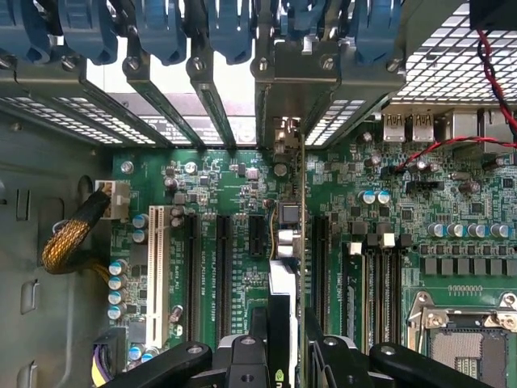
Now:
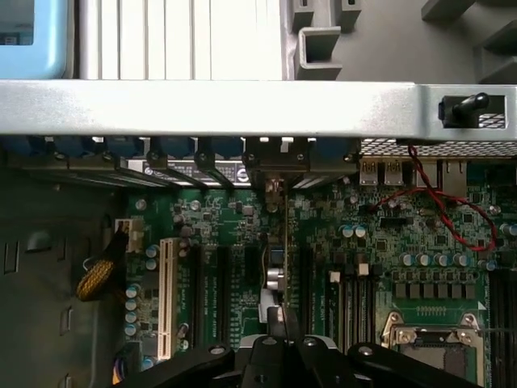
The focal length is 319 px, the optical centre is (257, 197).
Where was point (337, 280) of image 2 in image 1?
[358, 253]
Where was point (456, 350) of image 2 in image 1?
[495, 336]
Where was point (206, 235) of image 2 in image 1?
[203, 203]
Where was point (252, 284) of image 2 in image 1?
[257, 260]
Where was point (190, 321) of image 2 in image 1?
[184, 302]
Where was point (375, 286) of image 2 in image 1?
[401, 261]
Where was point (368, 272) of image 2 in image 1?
[394, 243]
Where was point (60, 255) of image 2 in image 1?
[20, 213]
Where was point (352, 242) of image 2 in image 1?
[373, 210]
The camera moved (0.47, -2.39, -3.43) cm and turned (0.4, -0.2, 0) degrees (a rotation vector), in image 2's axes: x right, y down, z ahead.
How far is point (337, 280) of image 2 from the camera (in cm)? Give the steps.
Match in image 1: (358, 253)
Lens distortion: small
Without the rotation = (358, 253) rotated by (-0.4, 0.2, 0) degrees = (359, 255)
Shift in y = 255 - 280 = -25 px
Pixels from centre = 255 - 197 = 58 px
Depth = (focal length × move down - pixels from centre × move ahead) / shift = (319 × (-2.39) - 58 × (-3.43)) / (-25) = (-762.41 - (-198.94)) / (-25) = -563.47 / (-25) = 22.5 cm
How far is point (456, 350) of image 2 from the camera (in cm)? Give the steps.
Match in image 1: (495, 336)
Lens distortion: small
Without the rotation = (495, 336) rotated by (-0.4, 0.2, 0) degrees = (497, 339)
Shift in x = 497 - 456 = 41 px
Pixels from centre = 497 - 257 = 240 px
Depth = (focal length × move right - pixels from centre × move ahead) / shift = (319 × 0.47 - 240 × (-3.43)) / 41 = (149.93 - (-823.2)) / 41 = 973.13 / 41 = 23.7 cm
